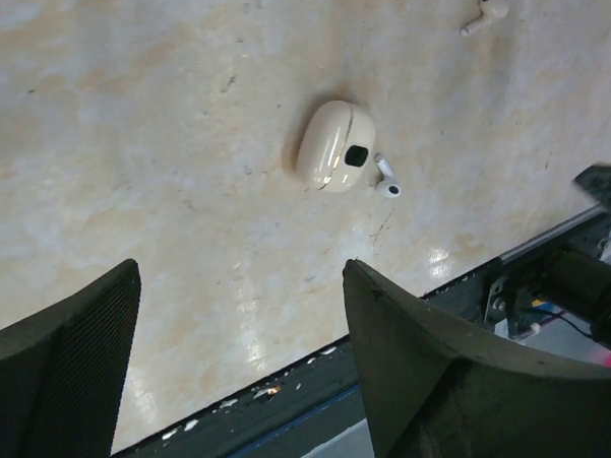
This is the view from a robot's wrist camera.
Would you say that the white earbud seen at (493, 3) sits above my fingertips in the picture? yes
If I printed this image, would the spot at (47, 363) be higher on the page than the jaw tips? no
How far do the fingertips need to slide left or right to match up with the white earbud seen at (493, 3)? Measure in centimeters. 16.2 cm to the right
